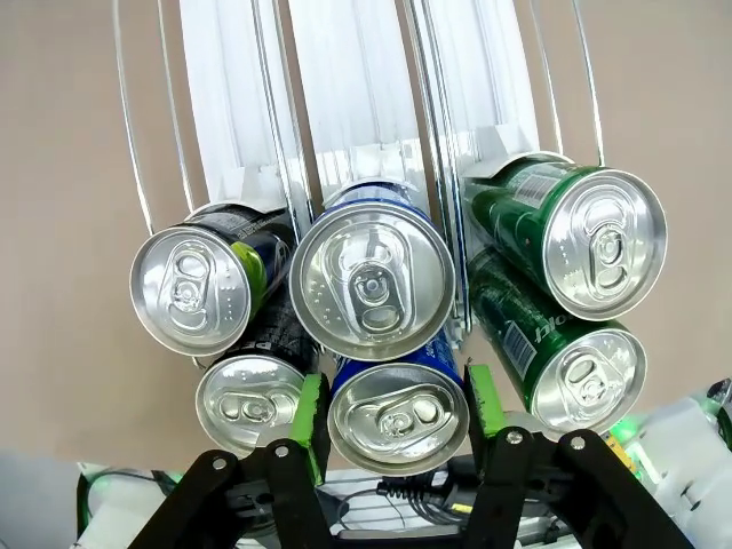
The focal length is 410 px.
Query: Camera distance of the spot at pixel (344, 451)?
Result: About 136mm
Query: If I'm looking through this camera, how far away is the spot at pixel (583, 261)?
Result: About 121mm
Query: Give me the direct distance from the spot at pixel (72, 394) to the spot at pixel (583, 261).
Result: About 419mm
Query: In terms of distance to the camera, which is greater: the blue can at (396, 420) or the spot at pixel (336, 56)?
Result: The spot at pixel (336, 56)
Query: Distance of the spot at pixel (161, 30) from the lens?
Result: About 219mm
